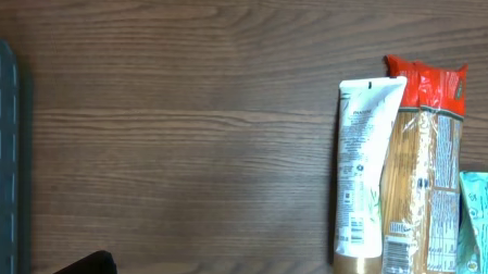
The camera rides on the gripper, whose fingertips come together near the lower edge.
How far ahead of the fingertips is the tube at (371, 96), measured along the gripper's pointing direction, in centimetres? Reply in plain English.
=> The approach-axis offset between the TCP and the tube at (371, 96) is 28.8 cm.
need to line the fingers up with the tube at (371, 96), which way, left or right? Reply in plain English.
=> To reach the tube at (371, 96), the hand has to go right.
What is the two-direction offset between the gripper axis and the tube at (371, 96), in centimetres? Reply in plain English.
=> To center the tube at (371, 96) on the tool axis, the gripper moves 7.8 cm to the right and 4.4 cm down.
